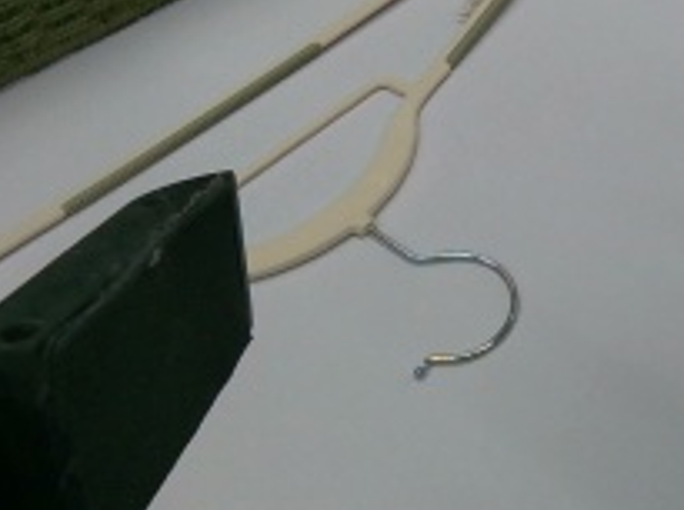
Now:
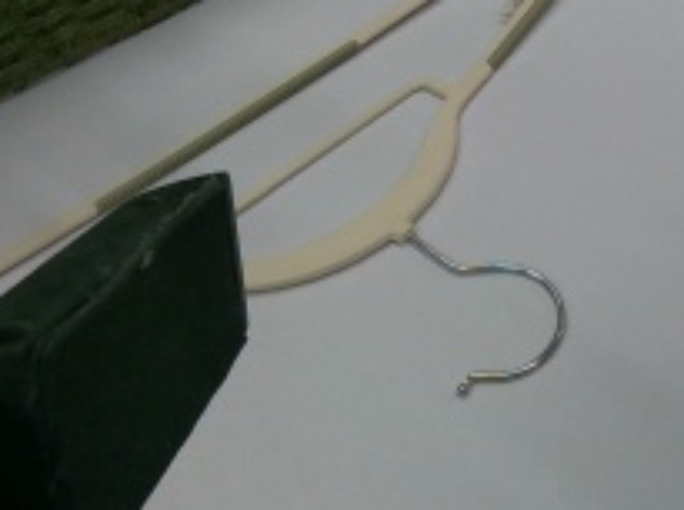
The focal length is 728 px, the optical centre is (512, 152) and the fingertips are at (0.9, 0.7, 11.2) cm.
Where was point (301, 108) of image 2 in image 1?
[266, 108]
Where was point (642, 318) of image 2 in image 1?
[593, 300]
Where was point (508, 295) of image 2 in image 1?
[464, 282]
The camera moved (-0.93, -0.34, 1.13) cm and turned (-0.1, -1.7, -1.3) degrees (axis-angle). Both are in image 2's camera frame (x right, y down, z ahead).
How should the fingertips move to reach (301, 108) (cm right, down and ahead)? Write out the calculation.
In image 1: (266, 108)
Lens distortion: small, but there's too little parallax to triangulate reliably
Depth by eye ≈ 35.5 cm
Right of the camera = (x - centre x) · depth / focal length = (301 - 512) · 35.5 / 728 = -10.3 cm
Down from the camera = (y - centre y) · depth / focal length = (108 - 152) · 35.5 / 728 = -2.1 cm
From the fingertips = (right, down, depth) - fingertips = (-10.3, -2.1, 35.5) - (0.9, 0.7, 11.2) = (-11.2, -2.8, 24.3) cm
Between the fingers? no
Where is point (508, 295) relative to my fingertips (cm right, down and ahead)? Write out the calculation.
In image 1: (464, 282)
Lens distortion: small
Without the rotation = (464, 282) rotated by (0.1, 1.7, 1.3) degrees = (483, 280)
Disparity in x = 483 - 508 = -25 px
Pixels from centre = 483 - 512 = -29 px
Depth = (focal length · move right - pixels from centre · move ahead) / disparity = (728 · (-0.93) - (-29) · 1.13) / (-25) = (-677.04 - (-32.77)) / (-25) = -644.27 / (-25) = 25.8 cm
Right of the camera = (x - centre x) · depth / focal length = (508 - 512) · 25.8 / 728 = -0.1 cm
Down from the camera = (y - centre y) · depth / focal length = (295 - 152) · 25.8 / 728 = 5.1 cm
From the fingertips = (right, down, depth) - fingertips = (-0.1, 5.1, 25.8) - (0.9, 0.7, 11.2) = (-1.0, 4.4, 14.6) cm
Between the fingers? no
